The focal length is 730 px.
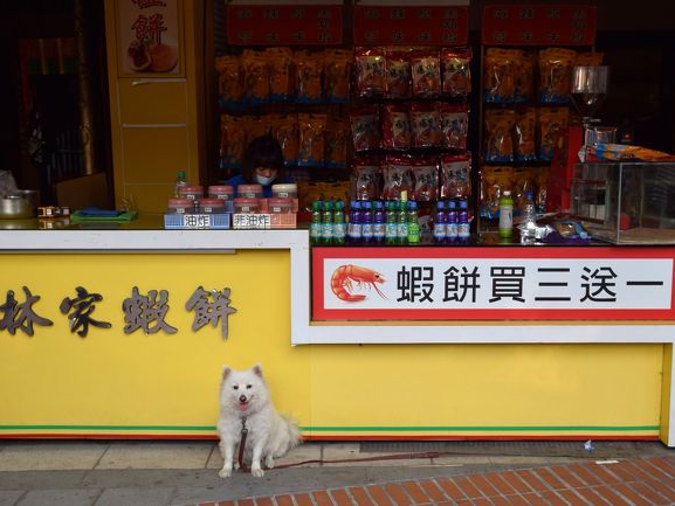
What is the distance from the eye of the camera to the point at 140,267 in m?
3.95

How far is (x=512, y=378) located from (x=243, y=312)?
1.52 m

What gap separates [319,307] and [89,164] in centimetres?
399

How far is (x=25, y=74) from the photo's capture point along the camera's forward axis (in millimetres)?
7483

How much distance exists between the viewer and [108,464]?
12.8ft

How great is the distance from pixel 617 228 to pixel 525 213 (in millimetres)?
520

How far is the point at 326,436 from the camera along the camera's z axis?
4.08 meters

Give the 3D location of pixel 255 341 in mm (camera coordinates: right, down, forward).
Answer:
(-450, 489, 4000)

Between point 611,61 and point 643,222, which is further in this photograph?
point 611,61

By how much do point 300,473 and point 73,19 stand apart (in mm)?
5313

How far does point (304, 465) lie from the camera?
385 centimetres

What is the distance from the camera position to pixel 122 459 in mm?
3942

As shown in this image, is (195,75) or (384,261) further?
(195,75)

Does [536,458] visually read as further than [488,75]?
No

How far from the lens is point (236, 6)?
6.29m

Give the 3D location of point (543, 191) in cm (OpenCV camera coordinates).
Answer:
(181, -54, 644)

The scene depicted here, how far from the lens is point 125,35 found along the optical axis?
245 inches

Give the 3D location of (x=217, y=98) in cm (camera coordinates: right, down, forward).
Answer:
(-112, -143, 674)

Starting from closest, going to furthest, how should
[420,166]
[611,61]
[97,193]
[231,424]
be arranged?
1. [231,424]
2. [97,193]
3. [420,166]
4. [611,61]

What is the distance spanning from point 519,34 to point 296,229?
3530mm

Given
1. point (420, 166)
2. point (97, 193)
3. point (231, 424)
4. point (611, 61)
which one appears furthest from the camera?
point (611, 61)

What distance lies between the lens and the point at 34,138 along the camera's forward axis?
24.8ft

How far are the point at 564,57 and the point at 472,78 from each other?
969mm
